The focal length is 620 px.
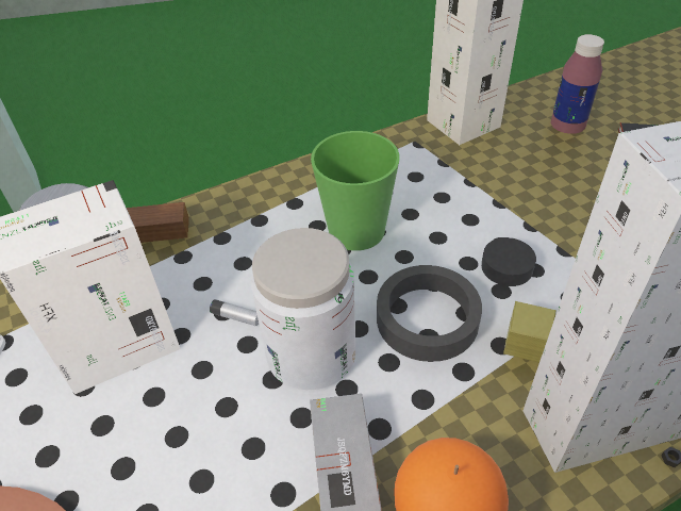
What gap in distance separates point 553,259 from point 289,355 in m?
0.31

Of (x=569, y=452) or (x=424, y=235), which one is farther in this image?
(x=424, y=235)

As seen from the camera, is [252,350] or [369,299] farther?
[369,299]

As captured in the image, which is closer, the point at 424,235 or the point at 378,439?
the point at 378,439

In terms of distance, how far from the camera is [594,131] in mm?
809

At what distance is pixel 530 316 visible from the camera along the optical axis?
55.9 cm

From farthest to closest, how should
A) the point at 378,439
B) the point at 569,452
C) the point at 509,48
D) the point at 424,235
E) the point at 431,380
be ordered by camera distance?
the point at 509,48, the point at 424,235, the point at 431,380, the point at 378,439, the point at 569,452

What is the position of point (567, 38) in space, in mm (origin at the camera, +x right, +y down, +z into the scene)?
(941, -897, 2585)

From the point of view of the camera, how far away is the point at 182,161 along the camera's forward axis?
210.0cm

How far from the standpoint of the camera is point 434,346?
556 mm

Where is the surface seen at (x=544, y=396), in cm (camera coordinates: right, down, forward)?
(15.9, 11.0, 48.7)

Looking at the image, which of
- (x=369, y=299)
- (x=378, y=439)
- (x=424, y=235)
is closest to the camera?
(x=378, y=439)

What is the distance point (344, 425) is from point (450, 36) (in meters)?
0.47

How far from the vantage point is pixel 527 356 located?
56.6cm

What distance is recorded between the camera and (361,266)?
2.159 ft

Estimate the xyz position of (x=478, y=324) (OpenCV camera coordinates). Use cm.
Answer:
(12.6, 6.3, 57.2)

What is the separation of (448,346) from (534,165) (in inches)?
12.40

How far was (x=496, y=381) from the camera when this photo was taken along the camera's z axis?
1.826 ft

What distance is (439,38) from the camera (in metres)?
0.74

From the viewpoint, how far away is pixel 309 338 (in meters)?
0.49

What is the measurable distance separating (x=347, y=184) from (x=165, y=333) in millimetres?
217

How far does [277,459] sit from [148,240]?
0.30m

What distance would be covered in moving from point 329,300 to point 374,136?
23.4cm
